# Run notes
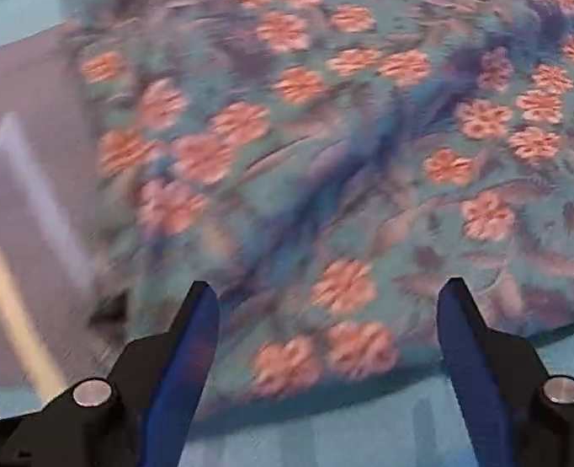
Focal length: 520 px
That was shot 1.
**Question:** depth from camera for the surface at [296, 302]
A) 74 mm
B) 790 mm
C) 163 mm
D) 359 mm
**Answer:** C

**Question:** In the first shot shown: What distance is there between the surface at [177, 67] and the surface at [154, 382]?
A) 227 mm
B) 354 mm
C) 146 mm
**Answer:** C

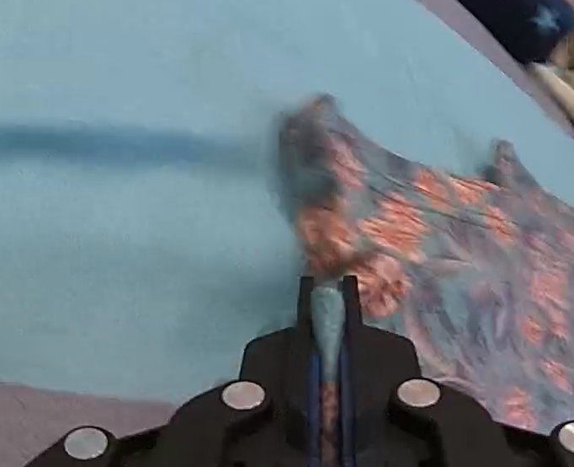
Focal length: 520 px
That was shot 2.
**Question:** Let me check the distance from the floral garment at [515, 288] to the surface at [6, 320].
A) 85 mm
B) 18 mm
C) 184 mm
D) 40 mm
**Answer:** C

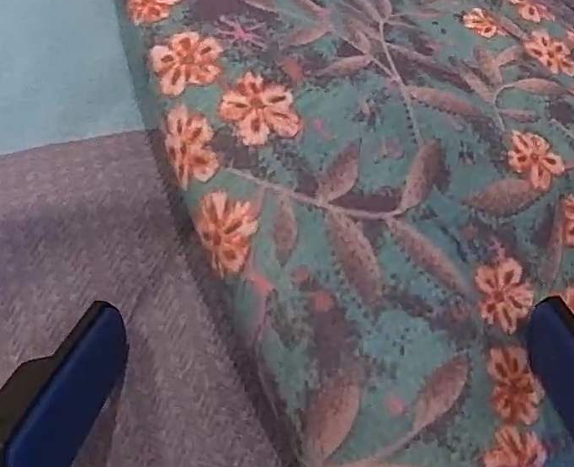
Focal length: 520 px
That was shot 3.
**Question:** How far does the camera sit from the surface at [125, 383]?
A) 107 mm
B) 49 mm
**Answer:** A

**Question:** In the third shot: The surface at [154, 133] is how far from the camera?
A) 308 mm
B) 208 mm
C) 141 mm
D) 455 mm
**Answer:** C

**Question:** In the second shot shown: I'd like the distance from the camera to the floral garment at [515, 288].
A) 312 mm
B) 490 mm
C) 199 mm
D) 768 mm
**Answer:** C

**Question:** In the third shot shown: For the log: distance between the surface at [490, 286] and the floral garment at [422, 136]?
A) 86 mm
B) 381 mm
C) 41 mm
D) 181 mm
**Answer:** C

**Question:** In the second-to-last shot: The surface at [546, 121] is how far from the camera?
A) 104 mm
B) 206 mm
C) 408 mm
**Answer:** C

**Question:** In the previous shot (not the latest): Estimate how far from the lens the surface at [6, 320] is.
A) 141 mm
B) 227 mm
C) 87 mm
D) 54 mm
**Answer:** C

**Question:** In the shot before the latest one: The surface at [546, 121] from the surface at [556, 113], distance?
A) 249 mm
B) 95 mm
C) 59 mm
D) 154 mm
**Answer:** B

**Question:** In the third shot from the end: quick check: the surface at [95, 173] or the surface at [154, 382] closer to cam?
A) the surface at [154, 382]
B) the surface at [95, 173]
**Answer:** A

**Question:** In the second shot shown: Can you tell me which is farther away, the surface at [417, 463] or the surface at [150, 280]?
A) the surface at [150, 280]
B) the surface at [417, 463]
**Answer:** A

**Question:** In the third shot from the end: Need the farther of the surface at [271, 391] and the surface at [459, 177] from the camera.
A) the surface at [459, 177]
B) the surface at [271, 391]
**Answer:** A

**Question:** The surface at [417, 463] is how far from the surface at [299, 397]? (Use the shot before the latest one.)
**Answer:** 23 mm

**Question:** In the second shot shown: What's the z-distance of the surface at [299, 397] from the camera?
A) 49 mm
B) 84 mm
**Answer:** B

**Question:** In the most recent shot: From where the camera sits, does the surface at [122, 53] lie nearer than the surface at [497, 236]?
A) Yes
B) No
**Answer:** B

